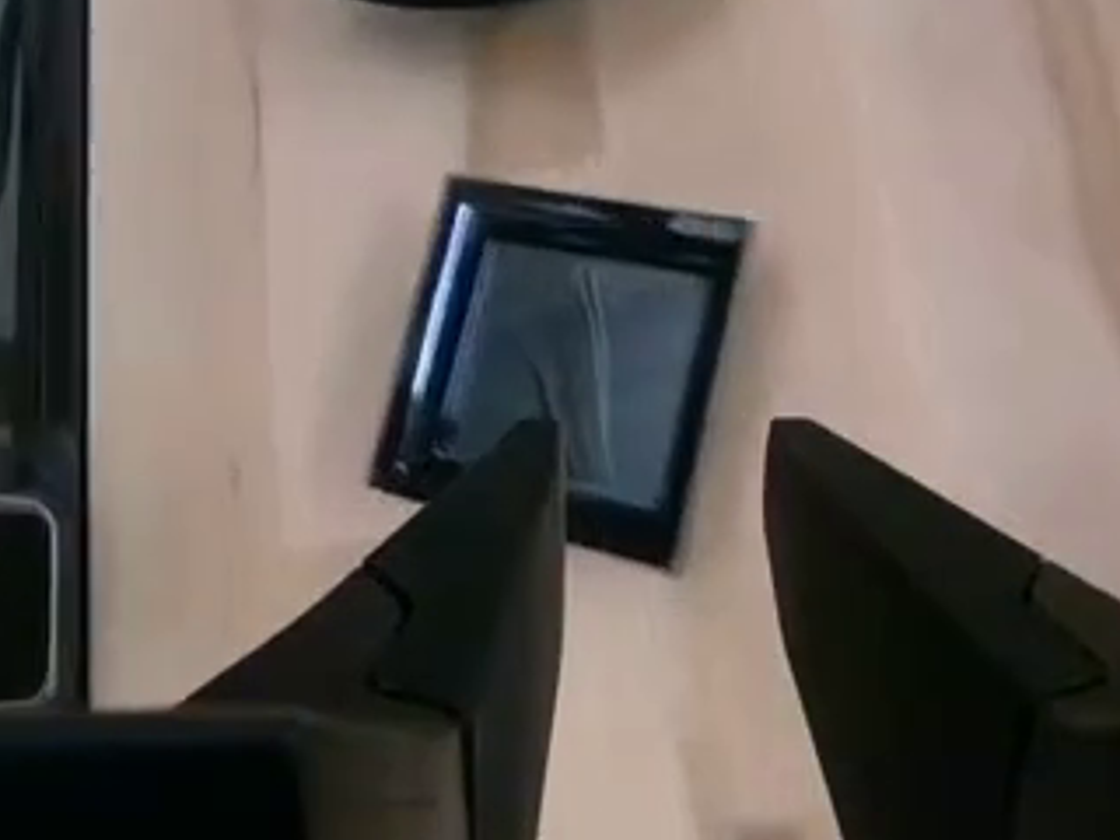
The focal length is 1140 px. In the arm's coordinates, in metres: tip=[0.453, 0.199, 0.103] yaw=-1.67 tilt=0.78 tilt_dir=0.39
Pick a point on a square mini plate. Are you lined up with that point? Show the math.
Square mini plate: at (575, 285)
Where the gripper would land, going straight down: (879, 533)
Error right in the image ≈ -0.051 m
Error up in the image ≈ 0.047 m
Image right, in the arm's axes = (cos(yaw), sin(yaw)) = (cos(-1.67), sin(-1.67)) = (-0.099, -0.995)
Image up, in the arm's axes = (-sin(yaw), cos(yaw)) = (0.995, -0.099)
Move = error right × image right + error up × image up = -0.051 × (-0.099, -0.995) + 0.047 × (0.995, -0.099) = (0.052, 0.046) m
New position = tip + move = (0.453, 0.199) + (0.052, 0.046) = (0.505, 0.245) m
Length of the move = √(0.052² + 0.046²) = 0.069 m
Lined up (within 0.02 m)? 0.069 ≥ 0.02, so no
